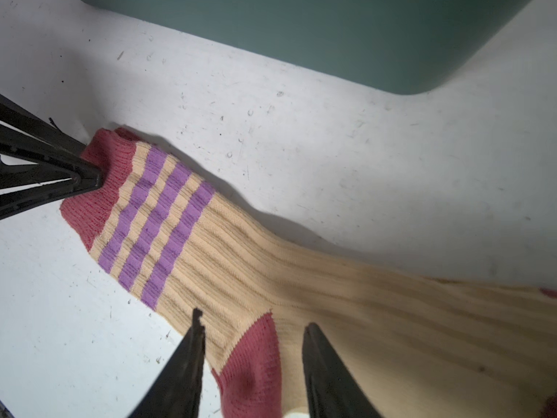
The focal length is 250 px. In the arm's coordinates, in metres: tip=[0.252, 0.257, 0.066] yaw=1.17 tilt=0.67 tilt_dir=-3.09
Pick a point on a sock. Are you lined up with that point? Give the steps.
Sock: pixel (446, 348)
Going straight down, the gripper lands at: (277, 302)
Gap right in the image ≈ 0.079 m
Gap up in the image ≈ -0.014 m
Image right, in the arm's axes = (cos(yaw), sin(yaw)) = (cos(1.17), sin(1.17)) = (0.390, 0.921)
Image up, in the arm's axes = (-sin(yaw), cos(yaw)) = (-0.921, 0.390)
Move = gap right × image right + gap up × image up = 0.079 × (0.390, 0.921) + (-0.014) × (-0.921, 0.390) = (0.044, 0.067) m
Goal = tip + move = (0.252, 0.257) + (0.044, 0.067) = (0.296, 0.324) m
Distance to move = √(0.044² + 0.067²) = 0.080 m
Lined up (within 0.02 m)? 0.080 ≥ 0.02, so no
